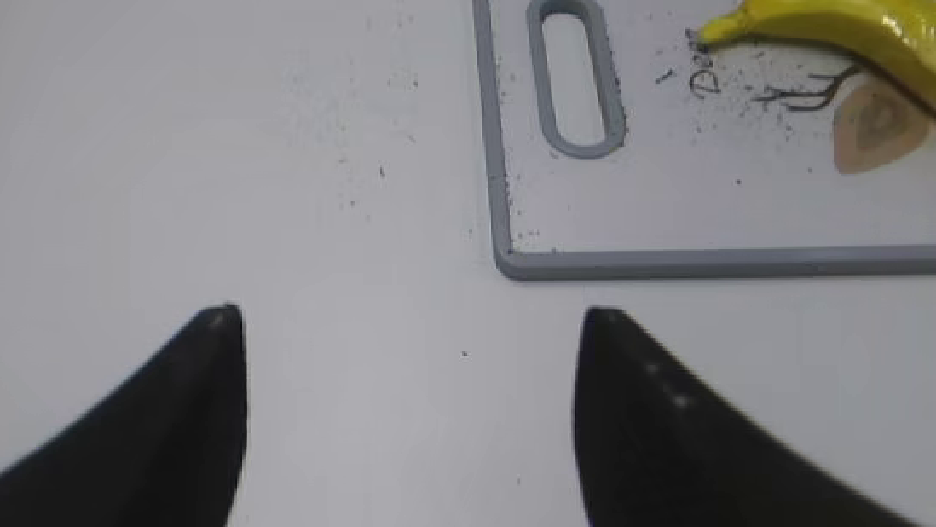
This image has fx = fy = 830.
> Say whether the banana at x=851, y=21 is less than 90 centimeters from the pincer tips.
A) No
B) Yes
B
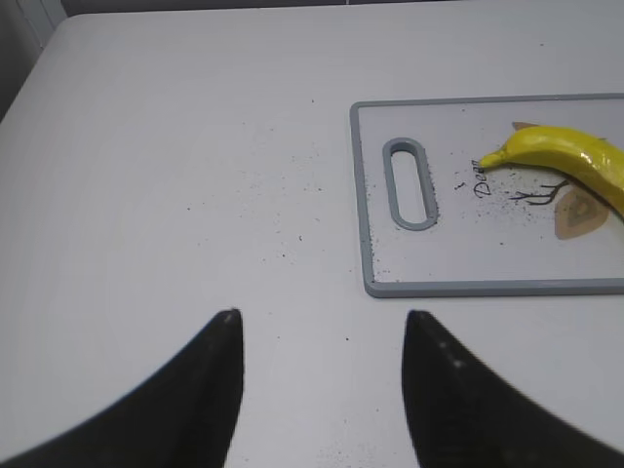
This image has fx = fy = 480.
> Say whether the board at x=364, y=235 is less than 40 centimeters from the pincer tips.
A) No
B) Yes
B
